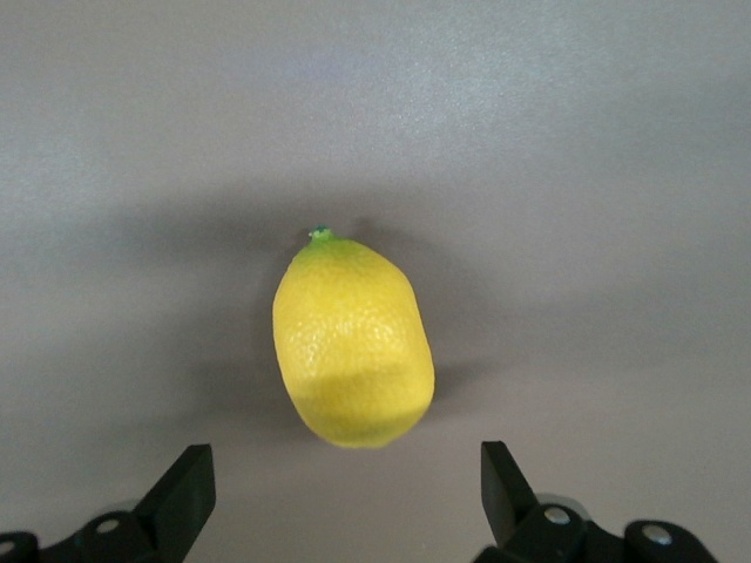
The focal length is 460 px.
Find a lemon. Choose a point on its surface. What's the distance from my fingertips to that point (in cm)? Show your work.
Where the fingertips would meet: pixel (348, 448), depth ≈ 16.4 cm
Lemon: pixel (350, 340), depth ≈ 16.1 cm
Ahead = object depth - fingertip depth = 16.1 - 16.4 = -0.3 cm
Right of the fingertips ≈ 0.1 cm
Down from the fingertips ≈ -3.9 cm
Distance = √(ahead² + right² + down²) = √((-0.3)² + 0.1² + (-3.9)²) = 3.9 cm
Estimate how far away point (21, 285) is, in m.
0.209
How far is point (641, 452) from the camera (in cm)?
23.8
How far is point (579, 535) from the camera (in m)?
0.098
